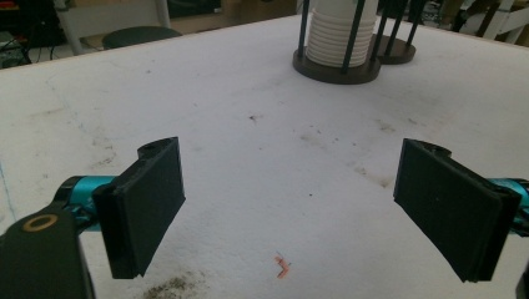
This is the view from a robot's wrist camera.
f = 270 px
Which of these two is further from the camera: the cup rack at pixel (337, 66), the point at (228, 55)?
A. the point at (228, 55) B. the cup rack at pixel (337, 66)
A
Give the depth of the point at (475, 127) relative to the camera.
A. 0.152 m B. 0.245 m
B
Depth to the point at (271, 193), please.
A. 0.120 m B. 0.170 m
B
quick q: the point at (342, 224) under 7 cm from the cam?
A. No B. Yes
A
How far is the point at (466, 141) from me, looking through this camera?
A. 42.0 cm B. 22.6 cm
B
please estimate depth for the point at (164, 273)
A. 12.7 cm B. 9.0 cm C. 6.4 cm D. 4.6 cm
A
